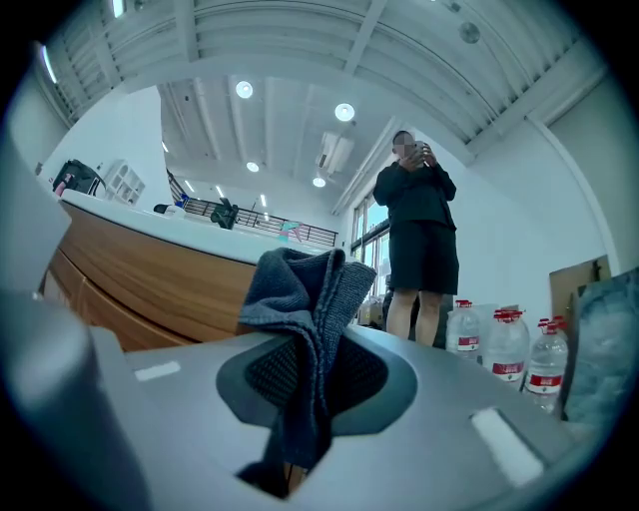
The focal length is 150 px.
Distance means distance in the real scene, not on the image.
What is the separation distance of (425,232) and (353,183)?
5.267m

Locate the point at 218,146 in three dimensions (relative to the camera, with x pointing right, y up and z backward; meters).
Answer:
(-4.837, 4.952, -5.504)

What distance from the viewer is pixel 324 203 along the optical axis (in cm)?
727.4

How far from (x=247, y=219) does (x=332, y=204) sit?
4.172 metres

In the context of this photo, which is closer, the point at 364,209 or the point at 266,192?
the point at 364,209

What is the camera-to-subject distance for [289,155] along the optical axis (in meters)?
5.796

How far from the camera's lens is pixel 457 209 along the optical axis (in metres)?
1.676

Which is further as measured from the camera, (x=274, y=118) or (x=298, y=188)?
(x=298, y=188)

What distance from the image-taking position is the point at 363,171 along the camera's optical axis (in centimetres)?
470.8

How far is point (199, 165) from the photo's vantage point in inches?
229.38

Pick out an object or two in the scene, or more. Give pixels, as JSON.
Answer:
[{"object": "cloth", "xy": [306, 299]}]

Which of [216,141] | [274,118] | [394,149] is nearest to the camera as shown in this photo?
[394,149]

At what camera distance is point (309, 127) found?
4.380 metres

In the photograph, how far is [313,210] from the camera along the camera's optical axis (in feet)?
23.222

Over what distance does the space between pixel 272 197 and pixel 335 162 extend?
3430mm

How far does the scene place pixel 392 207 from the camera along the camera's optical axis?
2.996 ft

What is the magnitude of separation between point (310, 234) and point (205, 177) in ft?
19.505

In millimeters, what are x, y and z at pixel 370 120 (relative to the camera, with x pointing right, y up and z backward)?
(1469, 3767, -3438)
